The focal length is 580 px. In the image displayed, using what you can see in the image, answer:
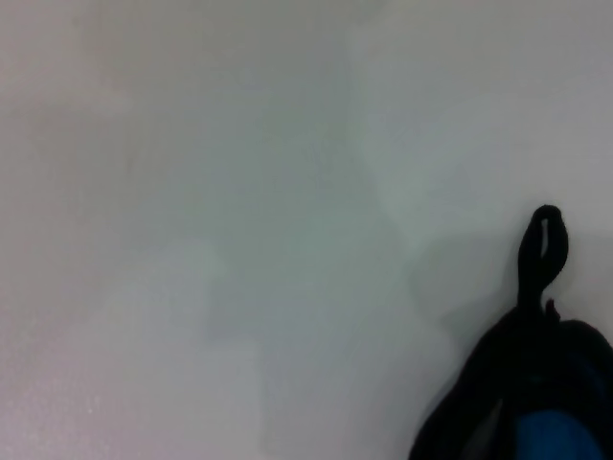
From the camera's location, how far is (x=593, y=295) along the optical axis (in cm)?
22.0

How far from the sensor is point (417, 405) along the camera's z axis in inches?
8.08

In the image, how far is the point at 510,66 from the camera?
238mm

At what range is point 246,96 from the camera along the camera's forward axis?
224mm

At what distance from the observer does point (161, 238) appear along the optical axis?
8.15 inches

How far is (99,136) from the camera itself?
21.3 cm

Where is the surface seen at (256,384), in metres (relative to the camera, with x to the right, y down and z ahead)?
(-0.019, 0.052, 0.199)

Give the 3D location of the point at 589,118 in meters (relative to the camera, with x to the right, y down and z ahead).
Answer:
(0.112, -0.046, 0.237)

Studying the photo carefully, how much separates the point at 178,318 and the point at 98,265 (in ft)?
0.109

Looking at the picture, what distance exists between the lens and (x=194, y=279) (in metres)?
0.205

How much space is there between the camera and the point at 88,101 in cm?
21.5

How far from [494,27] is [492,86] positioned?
0.027 meters

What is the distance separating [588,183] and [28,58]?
0.715ft

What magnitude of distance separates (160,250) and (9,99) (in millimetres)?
78

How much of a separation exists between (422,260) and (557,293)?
0.171ft

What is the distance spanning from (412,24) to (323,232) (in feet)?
0.313

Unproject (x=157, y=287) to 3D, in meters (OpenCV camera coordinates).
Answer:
(-0.054, 0.020, 0.202)

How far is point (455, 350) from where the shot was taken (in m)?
0.210
